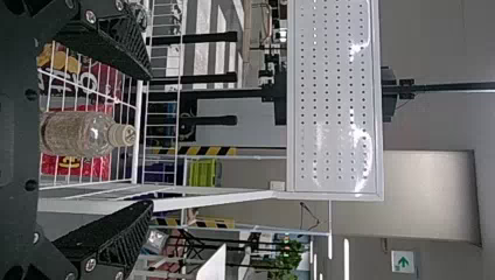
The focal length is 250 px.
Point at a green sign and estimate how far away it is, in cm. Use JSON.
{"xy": [403, 261], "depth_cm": 275.2}
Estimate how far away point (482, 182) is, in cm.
198.6
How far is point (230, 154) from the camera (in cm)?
220.7
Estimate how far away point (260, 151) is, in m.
2.23
